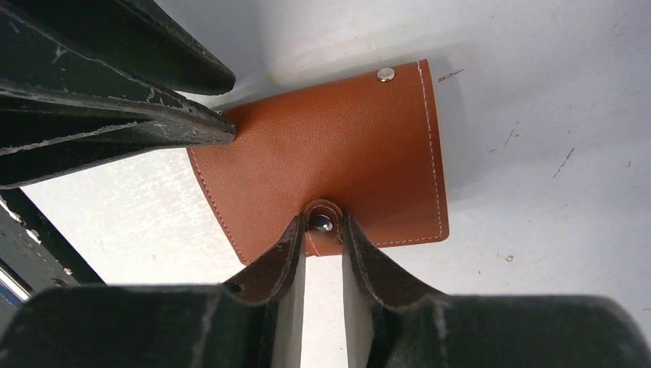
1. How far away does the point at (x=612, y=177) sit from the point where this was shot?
14.8 centimetres
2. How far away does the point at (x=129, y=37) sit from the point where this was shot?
10.3 centimetres
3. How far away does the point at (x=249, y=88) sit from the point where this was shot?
14.6 centimetres
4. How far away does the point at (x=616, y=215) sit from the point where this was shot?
15.7 centimetres
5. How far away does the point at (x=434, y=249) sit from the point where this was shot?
17.8 centimetres
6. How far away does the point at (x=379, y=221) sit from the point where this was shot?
14.8 centimetres
